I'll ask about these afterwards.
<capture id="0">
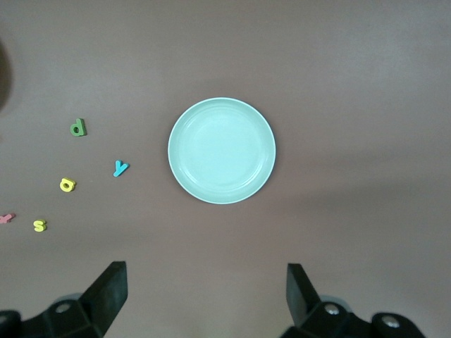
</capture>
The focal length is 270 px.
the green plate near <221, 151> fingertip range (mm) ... 373
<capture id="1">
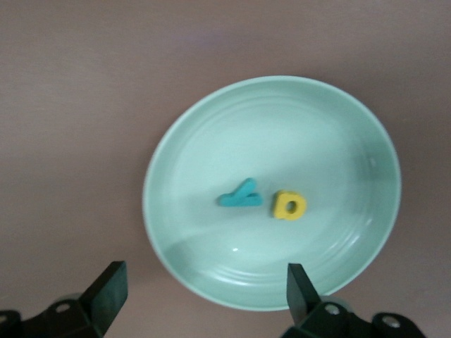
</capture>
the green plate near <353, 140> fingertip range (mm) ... 145
